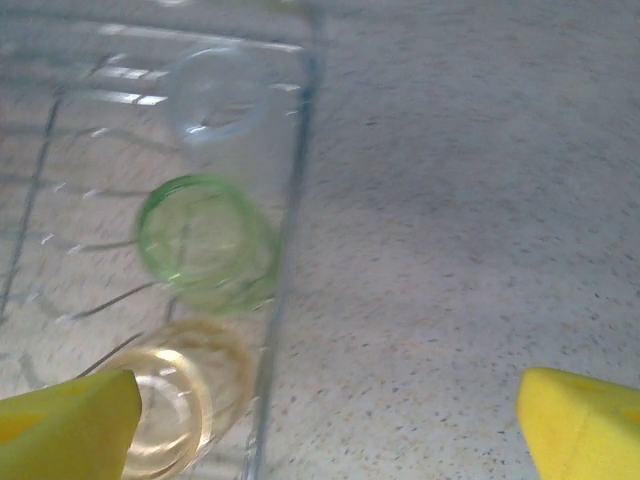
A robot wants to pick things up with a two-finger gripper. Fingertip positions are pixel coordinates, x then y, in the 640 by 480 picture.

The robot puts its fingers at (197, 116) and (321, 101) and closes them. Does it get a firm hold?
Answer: No

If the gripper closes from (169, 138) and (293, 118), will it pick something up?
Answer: Yes

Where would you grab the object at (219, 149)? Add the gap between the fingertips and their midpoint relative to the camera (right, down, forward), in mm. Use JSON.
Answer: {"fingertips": [[169, 157], [292, 97]], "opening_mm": 75, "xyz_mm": [-49, -64, 213]}

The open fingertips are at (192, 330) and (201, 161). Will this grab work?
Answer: No

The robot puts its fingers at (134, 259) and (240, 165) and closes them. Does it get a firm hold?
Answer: No

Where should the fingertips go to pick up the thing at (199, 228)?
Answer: [[130, 237], [298, 242]]

